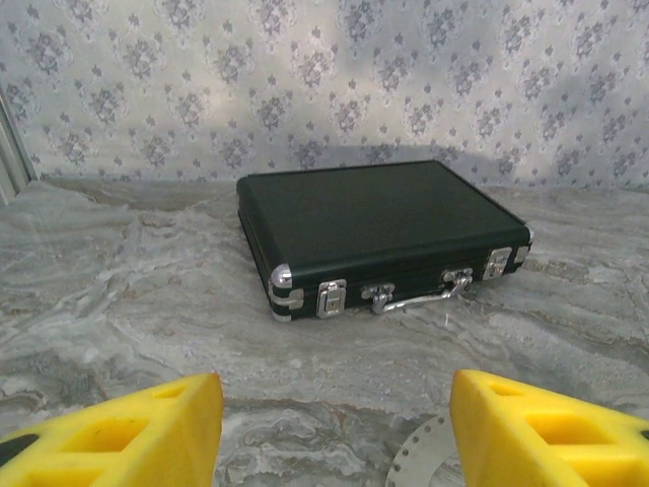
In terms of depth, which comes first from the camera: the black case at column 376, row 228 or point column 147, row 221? the black case at column 376, row 228
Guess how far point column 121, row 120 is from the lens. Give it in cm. 56.9 cm
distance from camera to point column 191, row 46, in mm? 527 mm
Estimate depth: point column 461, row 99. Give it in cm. 61.4 cm
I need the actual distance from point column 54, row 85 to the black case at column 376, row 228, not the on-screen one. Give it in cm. 48.2 cm
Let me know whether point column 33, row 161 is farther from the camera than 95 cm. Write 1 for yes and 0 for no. 0
